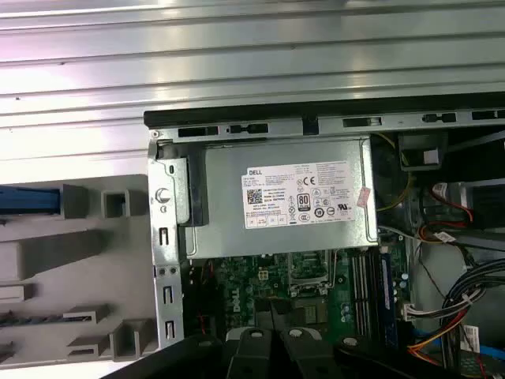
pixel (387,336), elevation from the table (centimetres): 2.2
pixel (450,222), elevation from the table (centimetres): 7.1
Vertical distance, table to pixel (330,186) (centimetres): 15.4
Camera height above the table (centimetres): 37.3
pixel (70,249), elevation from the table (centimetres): 6.7
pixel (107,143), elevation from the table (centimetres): 0.0
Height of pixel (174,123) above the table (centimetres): 16.8
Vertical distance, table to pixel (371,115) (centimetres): 16.4
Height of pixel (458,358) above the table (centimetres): 6.0
